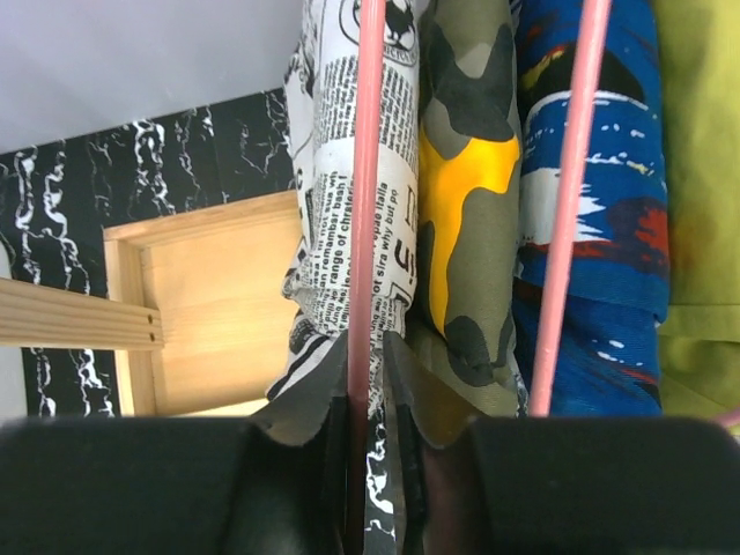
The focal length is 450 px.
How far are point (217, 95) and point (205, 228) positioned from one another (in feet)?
0.608

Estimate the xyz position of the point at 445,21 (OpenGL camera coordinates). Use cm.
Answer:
(3.3, 12.1, -20.8)

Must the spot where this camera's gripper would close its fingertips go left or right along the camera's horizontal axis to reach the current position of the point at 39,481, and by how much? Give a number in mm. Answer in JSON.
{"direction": "left", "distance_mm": 22}

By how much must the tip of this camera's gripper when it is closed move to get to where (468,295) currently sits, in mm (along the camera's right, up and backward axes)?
(40, 14, -33)

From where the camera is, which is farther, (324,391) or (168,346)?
(168,346)

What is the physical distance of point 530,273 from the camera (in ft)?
0.687

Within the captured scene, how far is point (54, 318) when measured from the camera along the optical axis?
360mm

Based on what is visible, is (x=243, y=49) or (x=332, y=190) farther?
(x=243, y=49)

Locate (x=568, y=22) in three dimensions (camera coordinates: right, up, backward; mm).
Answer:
(83, 112, -193)

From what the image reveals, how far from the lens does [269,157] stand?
0.574 m

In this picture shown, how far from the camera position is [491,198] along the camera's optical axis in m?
0.190

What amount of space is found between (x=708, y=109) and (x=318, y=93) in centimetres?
16.3

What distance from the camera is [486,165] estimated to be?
19.0cm

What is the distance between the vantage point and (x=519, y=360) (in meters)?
0.213

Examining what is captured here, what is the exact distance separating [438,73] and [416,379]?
161mm

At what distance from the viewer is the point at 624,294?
18.0 cm

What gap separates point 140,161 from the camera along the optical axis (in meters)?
0.580

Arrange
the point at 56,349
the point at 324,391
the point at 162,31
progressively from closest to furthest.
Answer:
the point at 324,391 < the point at 162,31 < the point at 56,349

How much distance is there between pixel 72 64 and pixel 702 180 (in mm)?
566

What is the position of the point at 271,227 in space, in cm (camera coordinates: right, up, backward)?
(-12.6, 6.7, -55.0)

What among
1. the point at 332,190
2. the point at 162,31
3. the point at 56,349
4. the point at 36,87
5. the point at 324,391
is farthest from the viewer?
the point at 56,349

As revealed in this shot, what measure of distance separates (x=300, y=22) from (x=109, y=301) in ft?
1.163

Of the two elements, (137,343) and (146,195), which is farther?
(146,195)

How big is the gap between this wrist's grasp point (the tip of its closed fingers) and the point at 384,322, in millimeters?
22

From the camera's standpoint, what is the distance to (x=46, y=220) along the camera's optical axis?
0.571 metres

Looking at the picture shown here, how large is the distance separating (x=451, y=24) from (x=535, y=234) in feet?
0.339

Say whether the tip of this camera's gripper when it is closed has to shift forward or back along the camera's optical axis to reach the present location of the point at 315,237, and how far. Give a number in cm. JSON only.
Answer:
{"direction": "forward", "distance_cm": 2.9}
